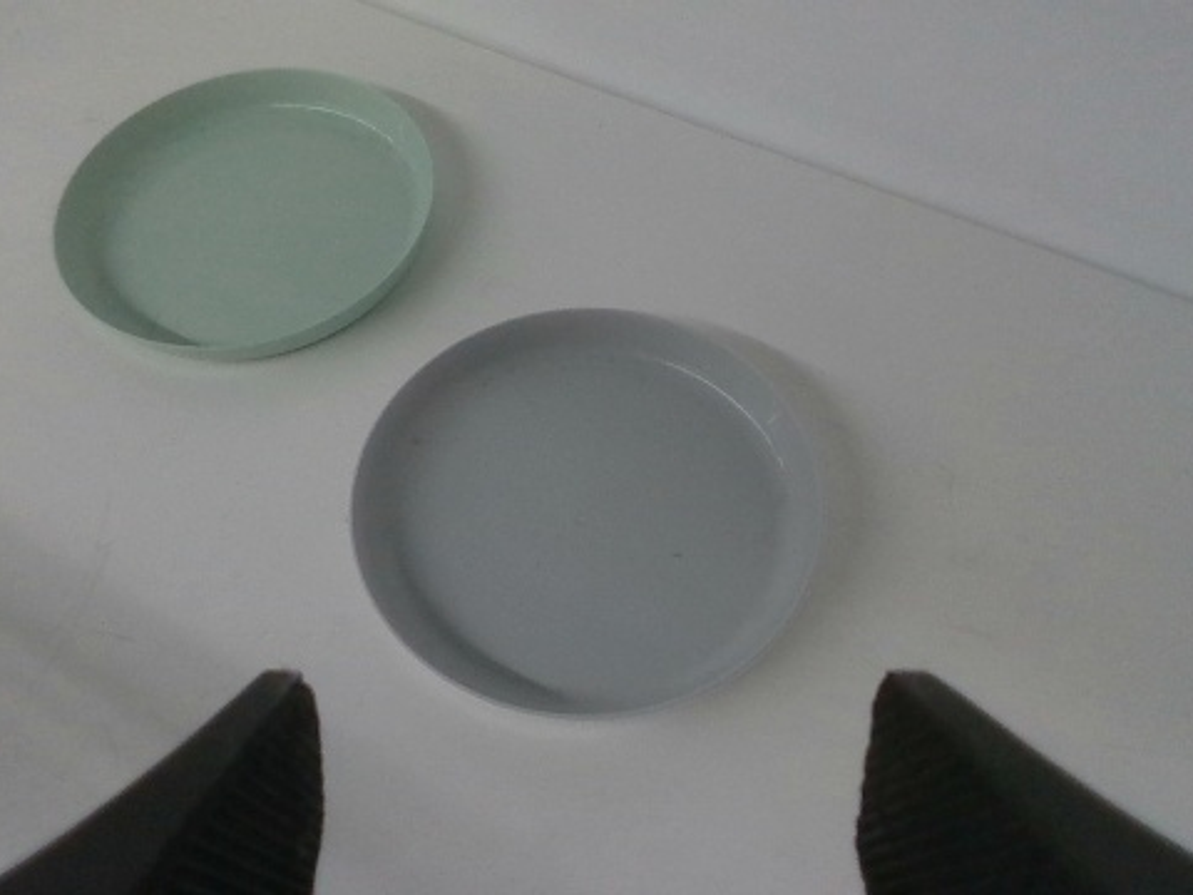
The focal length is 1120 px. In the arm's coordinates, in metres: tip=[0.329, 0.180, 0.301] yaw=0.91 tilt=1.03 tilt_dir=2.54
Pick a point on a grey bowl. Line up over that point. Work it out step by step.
Grey bowl: pixel (585, 505)
Going straight down, the gripper lands: below the picture
Error right in the picture ≈ -0.011 m
Error up in the picture ≈ 0.216 m
Picture right, in the arm's axes = (cos(yaw), sin(yaw)) = (cos(0.91), sin(0.91)) = (0.614, 0.790)
Picture up, in the arm's axes = (-sin(yaw), cos(yaw)) = (-0.790, 0.614)
Move = error right × picture right + error up × picture up = -0.011 × (0.614, 0.790) + 0.216 × (-0.790, 0.614) = (-0.177, 0.124) m
Target = tip + move = (0.329, 0.180) + (-0.177, 0.124) = (0.152, 0.304) m
Length of the move = √((-0.177)² + 0.124²) = 0.216 m
Lined up before moving (within 0.02 m)? 0.216 ≥ 0.02, so no
